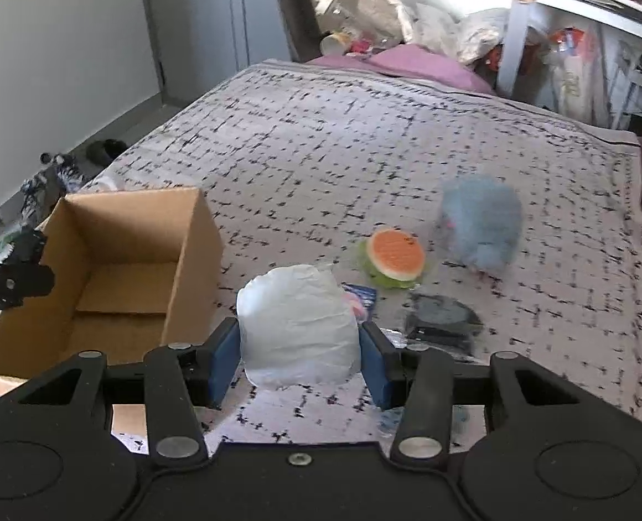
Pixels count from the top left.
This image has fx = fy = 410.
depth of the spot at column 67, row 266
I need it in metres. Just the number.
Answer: 0.36
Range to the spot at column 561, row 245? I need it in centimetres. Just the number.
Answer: 40
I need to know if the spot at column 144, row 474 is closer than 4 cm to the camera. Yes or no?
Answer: No
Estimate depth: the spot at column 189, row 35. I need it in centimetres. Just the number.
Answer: 141
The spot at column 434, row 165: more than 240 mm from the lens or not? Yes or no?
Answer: Yes
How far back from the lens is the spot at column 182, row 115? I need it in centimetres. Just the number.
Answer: 62
